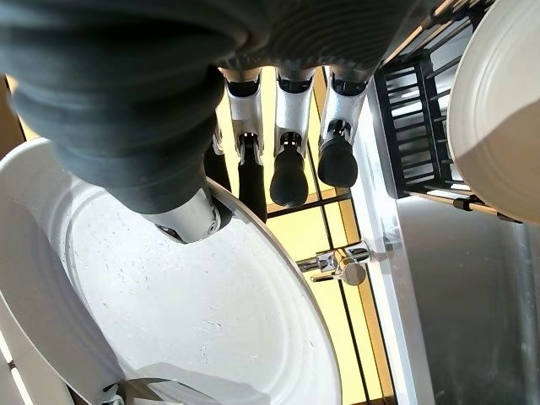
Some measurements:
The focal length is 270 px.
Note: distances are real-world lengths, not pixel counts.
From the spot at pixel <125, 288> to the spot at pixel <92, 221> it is 5 centimeters.
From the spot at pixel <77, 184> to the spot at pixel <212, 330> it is 12 centimeters.
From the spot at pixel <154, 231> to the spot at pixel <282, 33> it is 13 centimeters.
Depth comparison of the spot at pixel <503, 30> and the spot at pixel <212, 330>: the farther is the spot at pixel <503, 30>.
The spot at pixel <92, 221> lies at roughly 17 centimeters from the camera.
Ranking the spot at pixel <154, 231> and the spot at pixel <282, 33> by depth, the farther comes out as the spot at pixel <154, 231>.
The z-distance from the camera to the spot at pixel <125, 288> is 18 centimeters.
